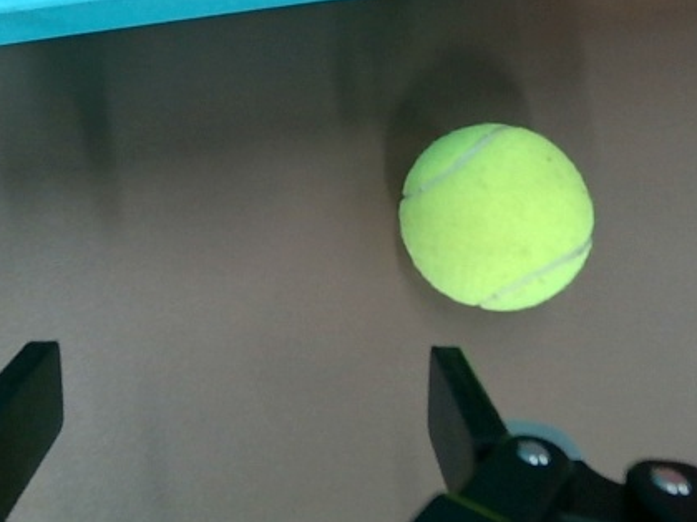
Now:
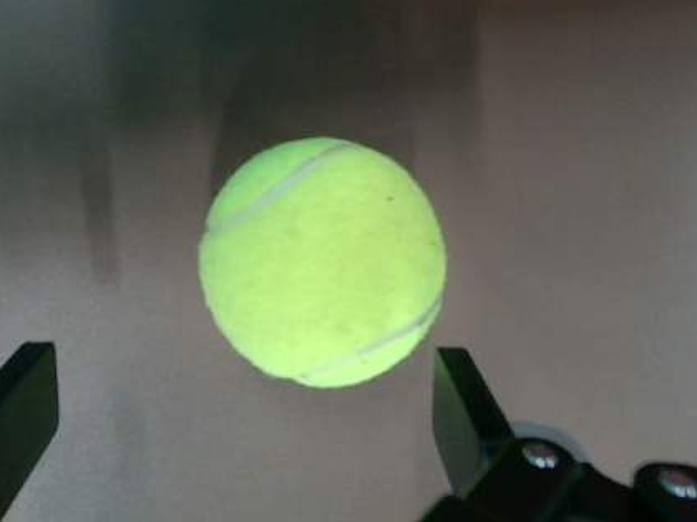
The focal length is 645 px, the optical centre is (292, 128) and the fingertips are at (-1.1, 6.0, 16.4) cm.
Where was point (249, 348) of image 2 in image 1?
[452, 275]
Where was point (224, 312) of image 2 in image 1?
[430, 250]
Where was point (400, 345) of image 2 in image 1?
[568, 268]
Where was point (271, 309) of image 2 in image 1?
[470, 241]
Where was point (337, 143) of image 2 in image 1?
[499, 125]
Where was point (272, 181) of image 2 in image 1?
[458, 153]
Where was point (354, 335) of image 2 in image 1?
[534, 258]
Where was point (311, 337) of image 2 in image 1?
[502, 261]
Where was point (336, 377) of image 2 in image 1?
[520, 297]
